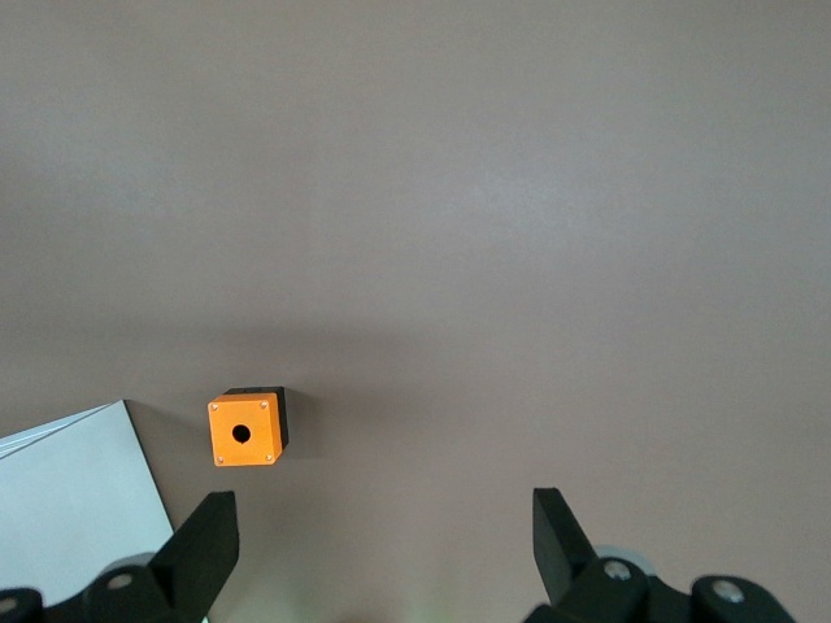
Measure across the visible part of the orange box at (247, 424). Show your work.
Actual size ≈ 9.2 cm
Edges: (245, 388), (251, 465)
Size in pixels = √((251 − 245)² + (465 − 388)²) = 77 px
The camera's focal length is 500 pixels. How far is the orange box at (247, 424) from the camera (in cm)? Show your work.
Distance = focal length × actual size / size in pixels = 500 × 9.2 / 77 = 59.7 cm
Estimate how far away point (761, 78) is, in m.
0.571
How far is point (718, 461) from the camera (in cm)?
63.4
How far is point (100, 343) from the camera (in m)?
0.638
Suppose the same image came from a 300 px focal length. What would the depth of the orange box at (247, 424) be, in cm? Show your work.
Distance = focal length × actual size / size in pixels = 300 × 9.2 / 77 = 35.8 cm
